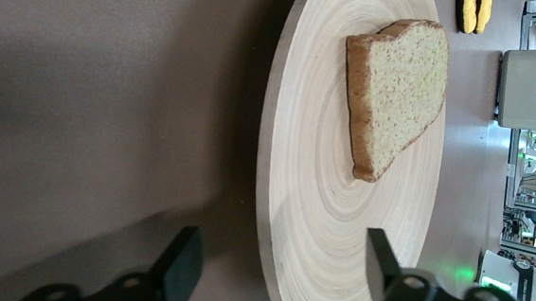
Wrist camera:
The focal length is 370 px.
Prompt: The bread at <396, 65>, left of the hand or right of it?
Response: Right.

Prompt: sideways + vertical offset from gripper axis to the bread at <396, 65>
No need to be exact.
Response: Right: 8cm; up: 9cm.

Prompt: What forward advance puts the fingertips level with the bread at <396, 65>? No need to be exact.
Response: 15cm.

